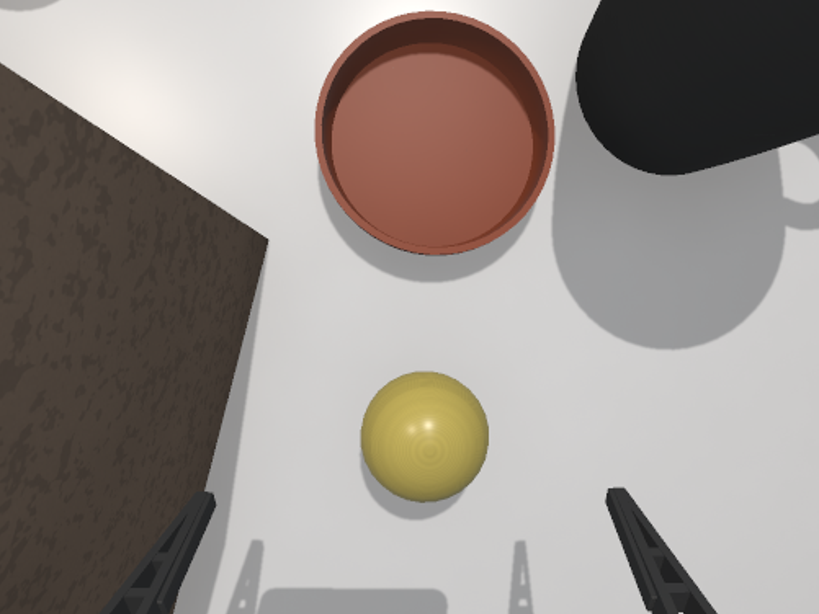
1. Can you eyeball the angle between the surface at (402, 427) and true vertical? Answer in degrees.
60
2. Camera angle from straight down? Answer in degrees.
3
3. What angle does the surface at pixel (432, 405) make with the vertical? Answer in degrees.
52
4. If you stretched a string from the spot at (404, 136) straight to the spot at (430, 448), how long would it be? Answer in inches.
5
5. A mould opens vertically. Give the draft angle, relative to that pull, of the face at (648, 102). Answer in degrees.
5
